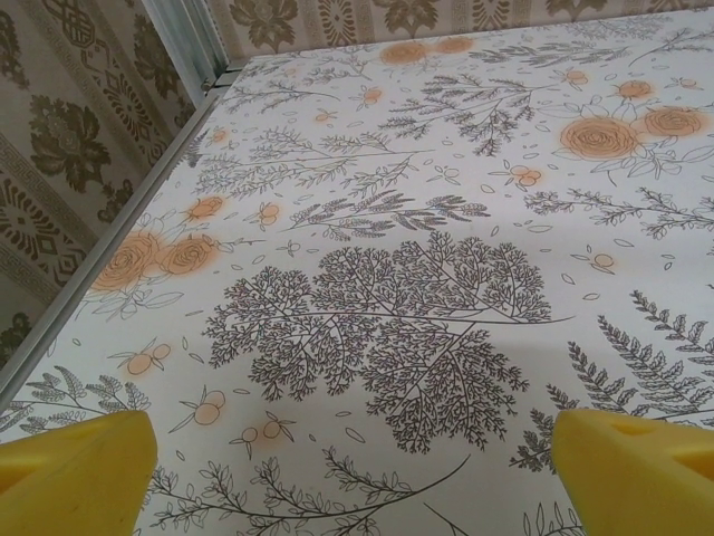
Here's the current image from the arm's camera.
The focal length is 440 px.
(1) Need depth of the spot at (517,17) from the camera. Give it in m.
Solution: 0.383 meters
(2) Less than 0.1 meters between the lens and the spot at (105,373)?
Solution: no
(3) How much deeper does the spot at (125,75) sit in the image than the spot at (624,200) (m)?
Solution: 0.163 meters
